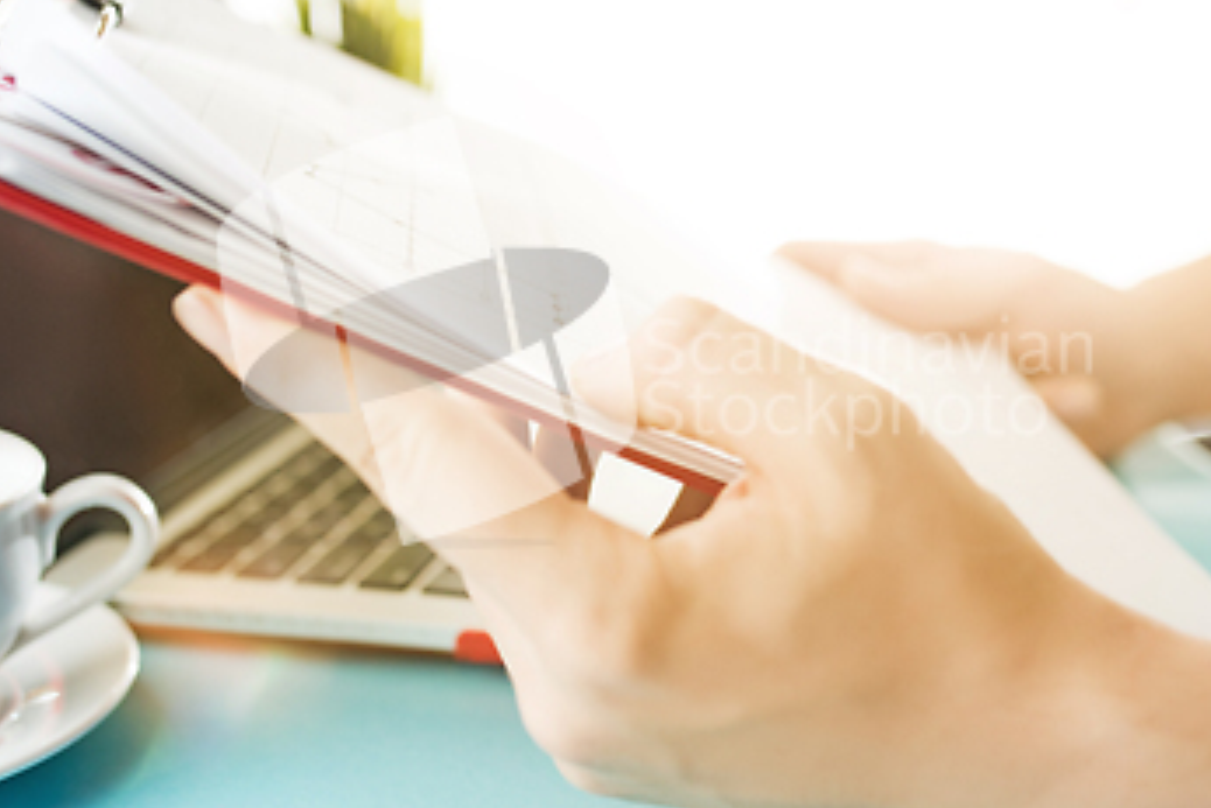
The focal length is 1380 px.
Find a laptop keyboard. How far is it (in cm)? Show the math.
Location: (309, 536)
Opposite edges: (159, 550), (460, 575)
Apparent size = √((460 - 159)² + (575 - 550)²) = 302 px
True size ≈ 9.7 cm
Distance from the camera = focal length × true size / apparent size = 1380 × 9.7 / 302 = 44.3 cm
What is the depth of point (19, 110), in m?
0.256
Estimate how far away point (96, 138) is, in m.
0.259
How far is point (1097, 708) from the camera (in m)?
0.271
